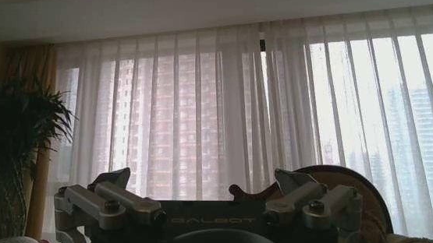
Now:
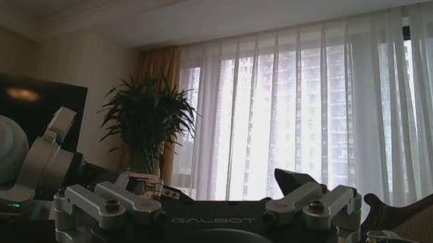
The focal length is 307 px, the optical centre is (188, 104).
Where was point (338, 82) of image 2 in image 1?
[210, 85]
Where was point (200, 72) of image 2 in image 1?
[78, 73]
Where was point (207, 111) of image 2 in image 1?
[87, 114]
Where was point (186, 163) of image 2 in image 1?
[64, 169]
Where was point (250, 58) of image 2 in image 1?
[131, 61]
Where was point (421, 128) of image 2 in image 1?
[273, 125]
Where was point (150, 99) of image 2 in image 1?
[17, 101]
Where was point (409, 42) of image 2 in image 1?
[265, 53]
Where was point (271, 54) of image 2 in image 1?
[151, 58]
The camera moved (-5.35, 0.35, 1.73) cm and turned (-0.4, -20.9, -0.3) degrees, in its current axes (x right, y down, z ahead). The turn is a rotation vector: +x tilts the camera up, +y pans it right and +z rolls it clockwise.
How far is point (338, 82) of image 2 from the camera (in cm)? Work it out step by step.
Same point in image 1: (210, 85)
Lens distortion: small
With the camera's turn undone = (210, 85) rotated by (0.4, 20.9, 0.3) degrees = (331, 81)
Parallax in x = 331 - 338 = -7 px, too small to triangulate
Depth ≈ 235.0 cm
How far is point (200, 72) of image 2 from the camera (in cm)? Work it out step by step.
Same point in image 1: (78, 73)
Lens distortion: small
With the camera's turn undone = (78, 73) rotated by (0.4, 20.9, 0.3) degrees = (194, 72)
Parallax in x = 194 - 200 = -6 px, too small to triangulate
Depth ≈ 308.1 cm
